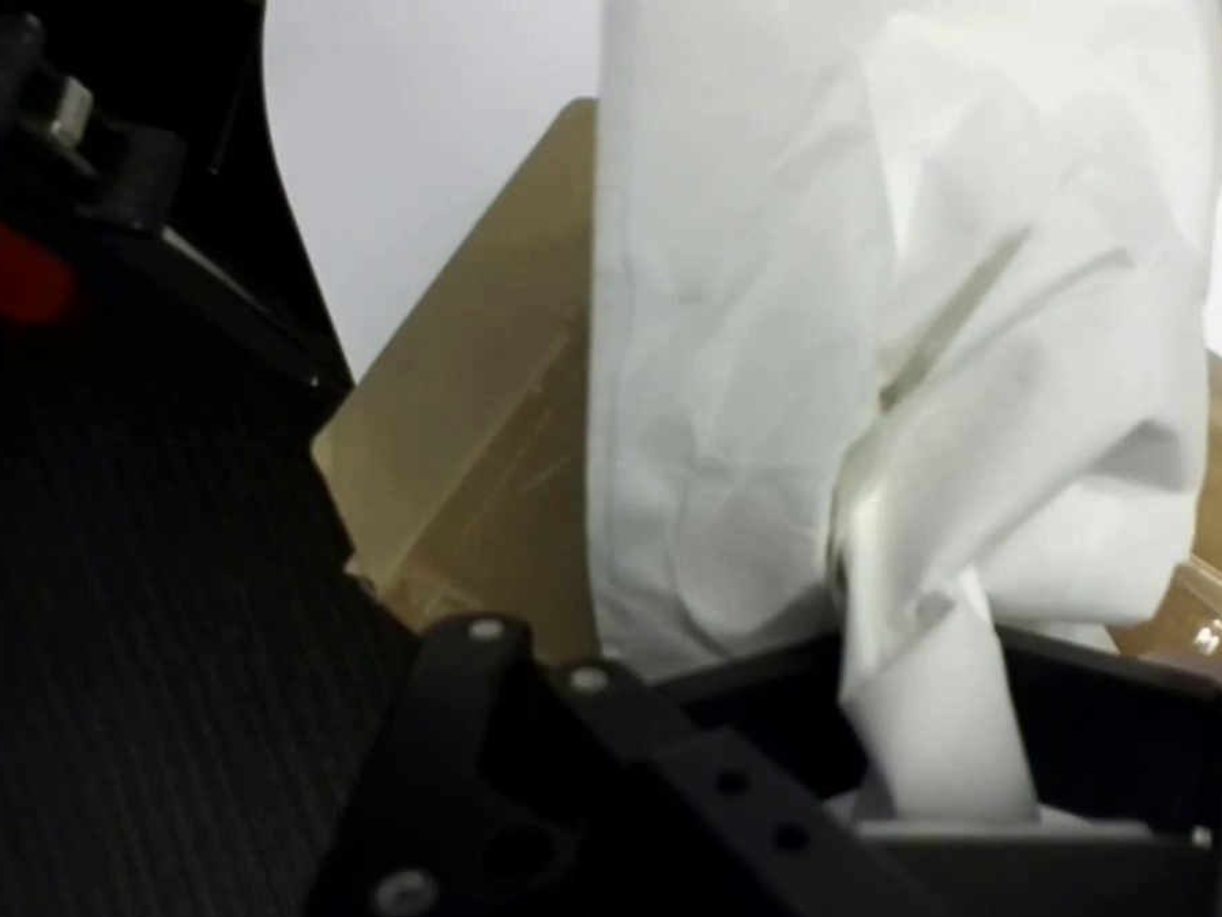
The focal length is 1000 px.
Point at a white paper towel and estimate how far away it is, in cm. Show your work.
Location: (747, 368)
Endpoints: (589, 396), (1208, 414)
Size in the image = √((1208 − 589)² + (414 − 396)²) = 619 px
Physical size ≈ 8.2 cm
Depth = focal length × physical size ÷ size in the image = 1000 × 8.2 ÷ 619 = 13.2 cm
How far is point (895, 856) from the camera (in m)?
0.091
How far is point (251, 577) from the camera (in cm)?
108.6
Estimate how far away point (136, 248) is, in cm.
22.2
